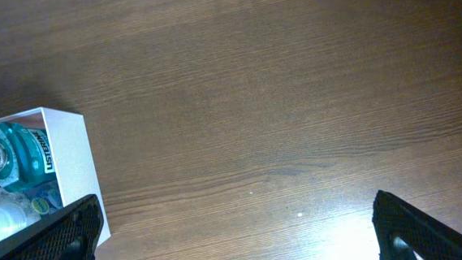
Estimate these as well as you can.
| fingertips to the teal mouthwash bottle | 29.3 centimetres |
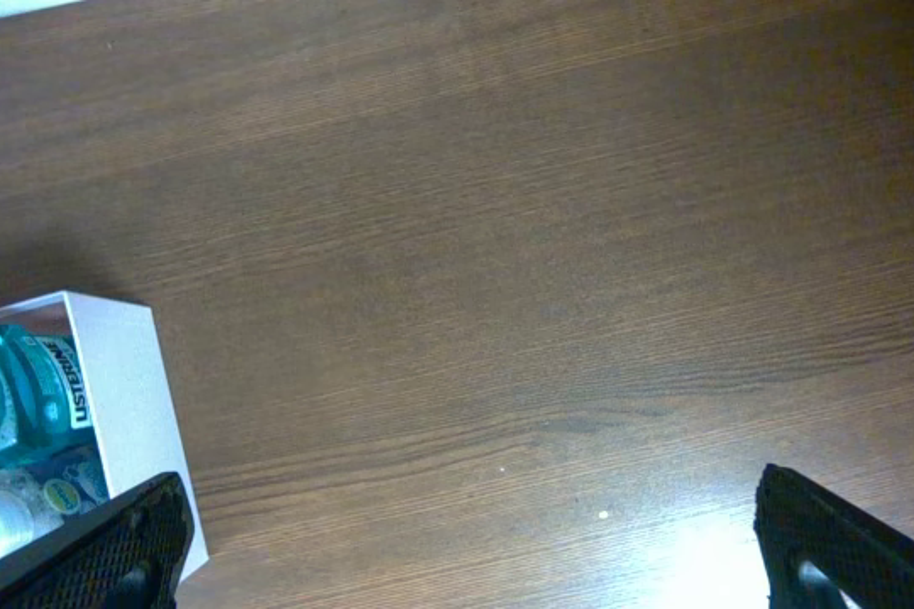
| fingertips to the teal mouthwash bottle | 29.4 centimetres |
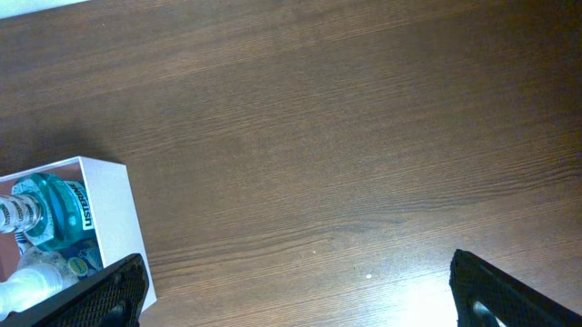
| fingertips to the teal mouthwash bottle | 29.3 centimetres |
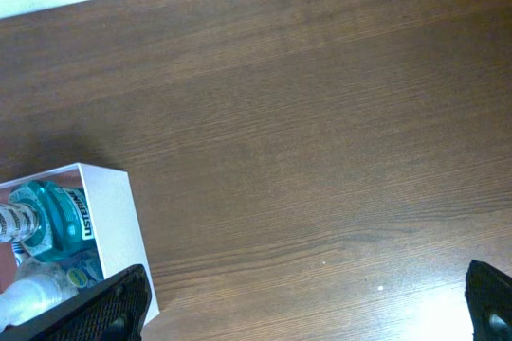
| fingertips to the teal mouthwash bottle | 29.3 centimetres |
